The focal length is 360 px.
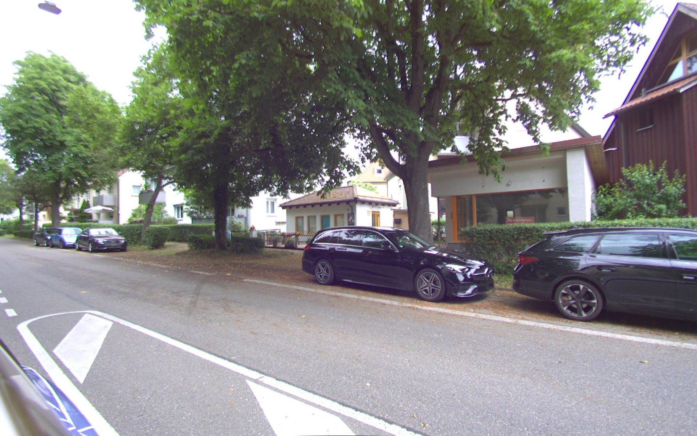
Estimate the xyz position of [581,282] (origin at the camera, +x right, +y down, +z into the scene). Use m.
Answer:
(3.72, 1.00, 5.66)

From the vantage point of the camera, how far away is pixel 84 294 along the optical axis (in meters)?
7.82

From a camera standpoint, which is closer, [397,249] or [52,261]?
[397,249]

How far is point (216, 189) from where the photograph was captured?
676 inches

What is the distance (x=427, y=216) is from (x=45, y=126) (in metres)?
34.3

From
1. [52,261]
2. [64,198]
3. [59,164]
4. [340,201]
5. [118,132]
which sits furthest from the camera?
[64,198]

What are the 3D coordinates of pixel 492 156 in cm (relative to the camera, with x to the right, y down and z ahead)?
(395, -156, 959)

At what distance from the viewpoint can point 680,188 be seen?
36.4 ft

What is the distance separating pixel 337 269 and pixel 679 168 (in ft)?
40.3

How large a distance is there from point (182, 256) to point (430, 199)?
12.8 meters

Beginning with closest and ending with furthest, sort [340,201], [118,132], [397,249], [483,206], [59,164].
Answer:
[397,249] → [118,132] → [483,206] → [340,201] → [59,164]

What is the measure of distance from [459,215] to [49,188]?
40.6m

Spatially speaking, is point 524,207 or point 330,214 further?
point 330,214

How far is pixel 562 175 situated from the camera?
505 inches

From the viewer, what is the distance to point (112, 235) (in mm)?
21592

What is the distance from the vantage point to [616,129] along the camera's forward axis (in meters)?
14.5

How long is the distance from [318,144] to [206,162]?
4452 mm

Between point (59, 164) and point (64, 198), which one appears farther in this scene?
point (64, 198)

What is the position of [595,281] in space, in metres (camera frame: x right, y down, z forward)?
(3.89, 0.97, 5.59)

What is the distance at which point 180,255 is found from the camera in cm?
1805

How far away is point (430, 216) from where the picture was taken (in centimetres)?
1057

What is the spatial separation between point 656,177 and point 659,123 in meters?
2.76

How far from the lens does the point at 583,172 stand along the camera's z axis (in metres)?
12.0
